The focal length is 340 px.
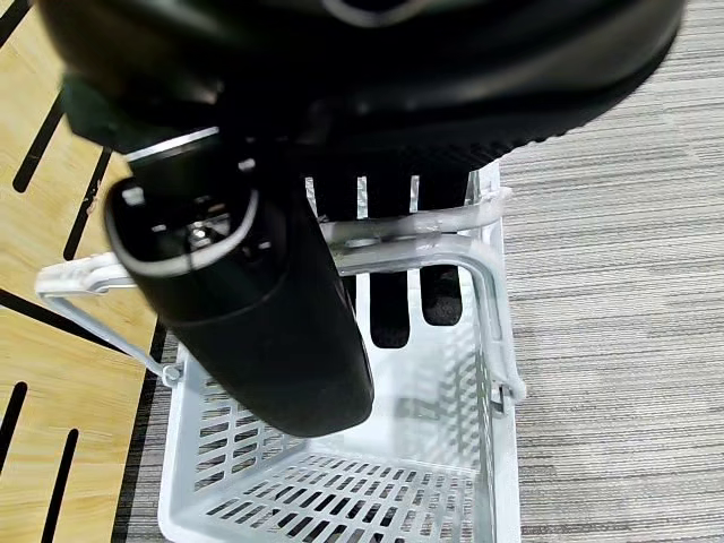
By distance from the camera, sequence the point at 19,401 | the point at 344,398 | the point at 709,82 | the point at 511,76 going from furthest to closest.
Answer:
the point at 709,82 → the point at 19,401 → the point at 344,398 → the point at 511,76

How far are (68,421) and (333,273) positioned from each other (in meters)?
0.56

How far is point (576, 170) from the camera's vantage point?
29.61 inches

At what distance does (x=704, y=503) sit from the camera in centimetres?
47.1

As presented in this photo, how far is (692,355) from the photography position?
1.813ft

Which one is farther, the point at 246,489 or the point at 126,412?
the point at 126,412

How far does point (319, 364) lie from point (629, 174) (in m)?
0.90

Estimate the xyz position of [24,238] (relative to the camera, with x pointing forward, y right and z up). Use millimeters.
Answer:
(402, -400, 53)

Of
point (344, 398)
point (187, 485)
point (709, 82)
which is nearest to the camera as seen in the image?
point (344, 398)

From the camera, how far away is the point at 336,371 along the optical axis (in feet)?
0.27

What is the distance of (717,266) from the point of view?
0.60 meters

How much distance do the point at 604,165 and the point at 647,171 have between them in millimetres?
81

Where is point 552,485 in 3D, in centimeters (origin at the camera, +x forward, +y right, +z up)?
(51.3, 29.0, -30.7)

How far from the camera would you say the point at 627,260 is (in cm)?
63.9

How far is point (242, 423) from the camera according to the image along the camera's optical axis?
0.33m

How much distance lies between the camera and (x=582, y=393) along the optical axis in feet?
1.83

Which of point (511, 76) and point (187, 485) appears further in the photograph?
point (187, 485)

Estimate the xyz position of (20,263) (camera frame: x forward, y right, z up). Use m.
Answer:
(0.395, -0.398, 0.023)

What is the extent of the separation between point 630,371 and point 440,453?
0.38m

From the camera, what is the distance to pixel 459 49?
49 millimetres

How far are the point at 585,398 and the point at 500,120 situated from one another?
25.19 inches

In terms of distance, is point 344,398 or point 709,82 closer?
point 344,398

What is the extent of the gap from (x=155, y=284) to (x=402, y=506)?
33.1 cm
